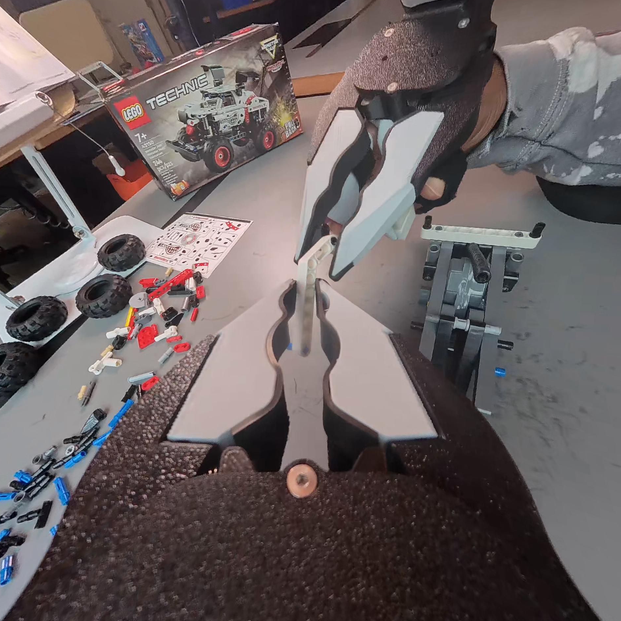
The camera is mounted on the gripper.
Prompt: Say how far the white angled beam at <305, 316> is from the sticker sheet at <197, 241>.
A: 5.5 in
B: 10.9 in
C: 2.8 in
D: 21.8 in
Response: B

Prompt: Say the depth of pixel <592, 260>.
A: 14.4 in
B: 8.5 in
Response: B

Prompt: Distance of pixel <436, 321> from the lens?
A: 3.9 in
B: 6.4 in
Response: B

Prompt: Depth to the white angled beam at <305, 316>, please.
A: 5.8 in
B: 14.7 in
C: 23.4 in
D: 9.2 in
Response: A

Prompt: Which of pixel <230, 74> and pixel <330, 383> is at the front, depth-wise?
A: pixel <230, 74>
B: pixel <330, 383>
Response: B

